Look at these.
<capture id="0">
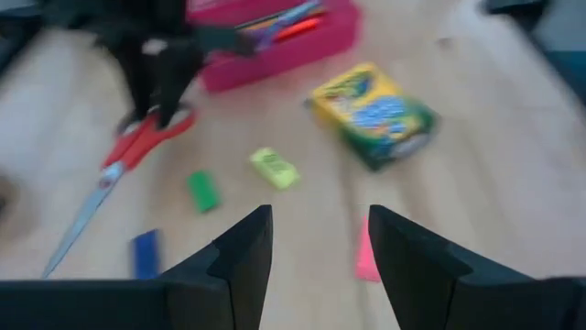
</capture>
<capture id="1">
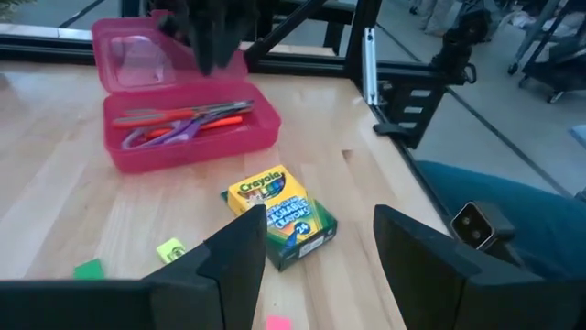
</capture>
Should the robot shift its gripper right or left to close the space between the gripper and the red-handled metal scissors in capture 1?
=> left
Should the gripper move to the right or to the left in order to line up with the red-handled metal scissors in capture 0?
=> left
